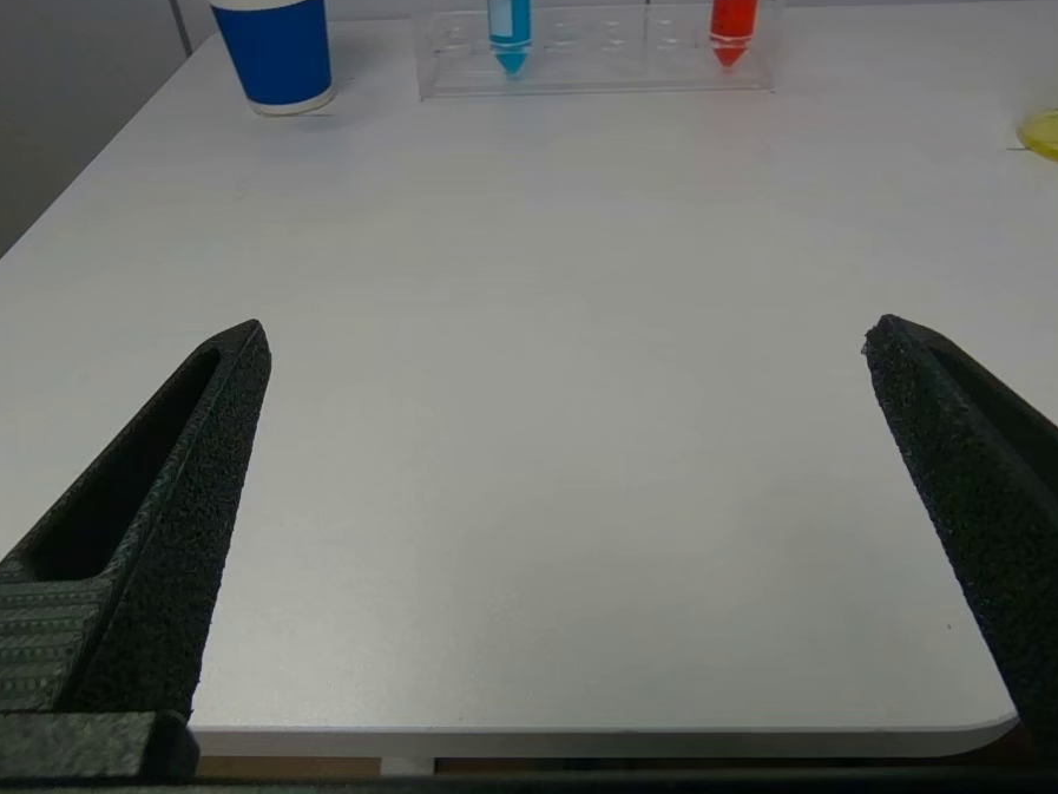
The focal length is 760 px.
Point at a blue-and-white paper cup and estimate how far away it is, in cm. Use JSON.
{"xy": [281, 46], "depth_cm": 47.9}
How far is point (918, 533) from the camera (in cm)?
24.9
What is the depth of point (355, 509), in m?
0.269
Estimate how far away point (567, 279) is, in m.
0.362
